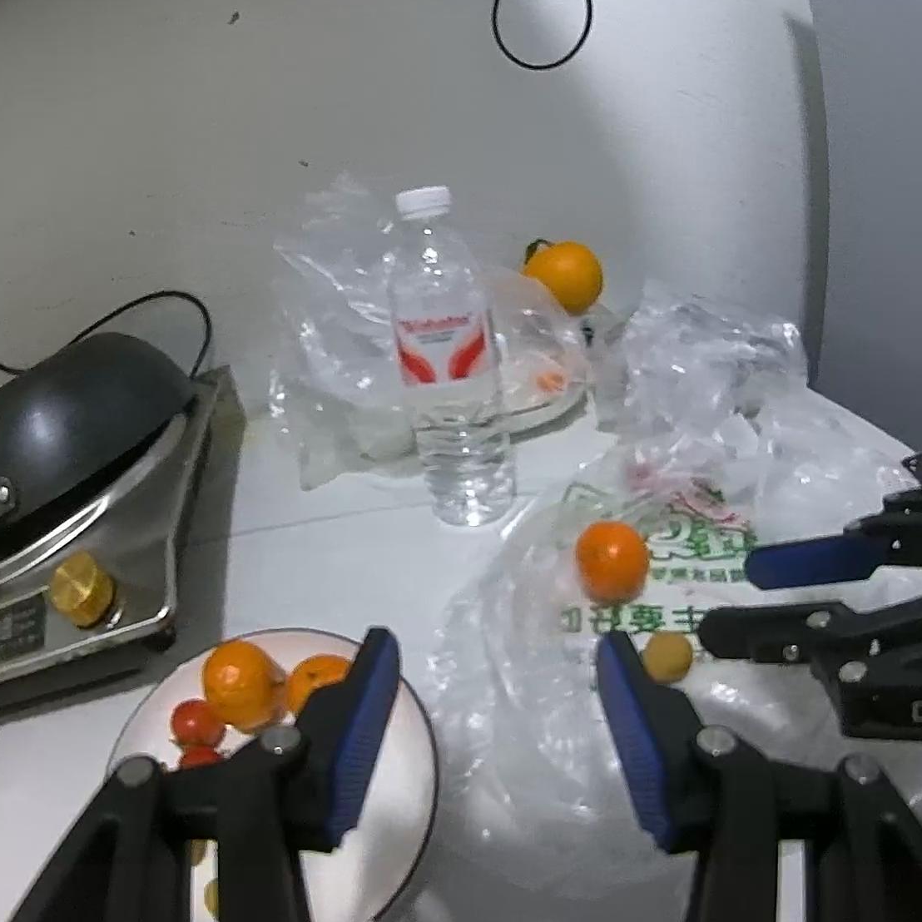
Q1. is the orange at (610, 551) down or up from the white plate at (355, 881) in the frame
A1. Up

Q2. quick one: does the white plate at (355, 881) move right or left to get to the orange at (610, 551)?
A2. Right

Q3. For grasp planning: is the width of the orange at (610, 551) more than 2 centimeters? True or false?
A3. True

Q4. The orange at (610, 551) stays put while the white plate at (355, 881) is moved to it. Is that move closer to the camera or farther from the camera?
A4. Farther

